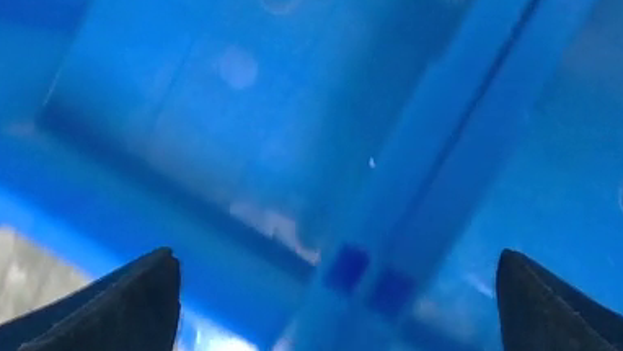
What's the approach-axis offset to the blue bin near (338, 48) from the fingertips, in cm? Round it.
11 cm
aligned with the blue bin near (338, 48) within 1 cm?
no
